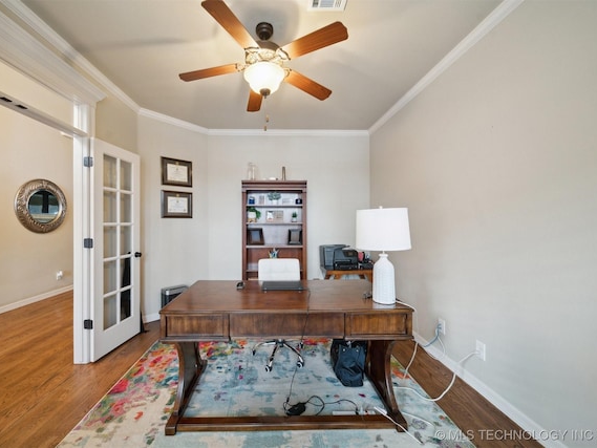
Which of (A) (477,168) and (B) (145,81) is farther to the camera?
(B) (145,81)

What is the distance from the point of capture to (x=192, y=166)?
3212mm

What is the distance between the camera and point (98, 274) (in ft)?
6.78

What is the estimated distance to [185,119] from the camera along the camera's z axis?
3016mm

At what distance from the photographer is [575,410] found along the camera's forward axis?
122cm

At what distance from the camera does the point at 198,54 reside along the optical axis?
6.16 feet

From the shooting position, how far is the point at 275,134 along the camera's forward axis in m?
3.47

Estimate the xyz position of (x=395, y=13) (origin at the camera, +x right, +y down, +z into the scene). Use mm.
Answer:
(626, -1378, 1550)

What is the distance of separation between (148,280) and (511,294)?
11.4 ft

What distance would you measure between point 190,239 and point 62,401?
6.34ft

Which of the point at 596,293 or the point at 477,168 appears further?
the point at 477,168

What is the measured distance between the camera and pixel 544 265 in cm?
134

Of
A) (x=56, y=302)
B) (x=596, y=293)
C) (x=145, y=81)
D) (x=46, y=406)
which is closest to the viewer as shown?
(x=596, y=293)

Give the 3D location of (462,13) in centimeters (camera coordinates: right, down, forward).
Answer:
(107, -139, 157)

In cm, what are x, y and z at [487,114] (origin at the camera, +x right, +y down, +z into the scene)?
(130, -75, 166)

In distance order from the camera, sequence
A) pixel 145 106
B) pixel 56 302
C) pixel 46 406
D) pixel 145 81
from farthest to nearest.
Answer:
pixel 56 302 > pixel 145 106 > pixel 145 81 > pixel 46 406

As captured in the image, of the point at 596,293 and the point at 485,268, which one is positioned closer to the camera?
the point at 596,293

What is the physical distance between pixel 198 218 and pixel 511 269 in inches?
131

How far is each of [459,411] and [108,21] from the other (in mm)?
3520

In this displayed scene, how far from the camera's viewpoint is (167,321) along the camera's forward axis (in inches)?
51.1

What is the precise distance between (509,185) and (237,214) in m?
2.96

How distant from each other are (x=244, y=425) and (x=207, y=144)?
3.29 metres

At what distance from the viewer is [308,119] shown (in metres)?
3.09
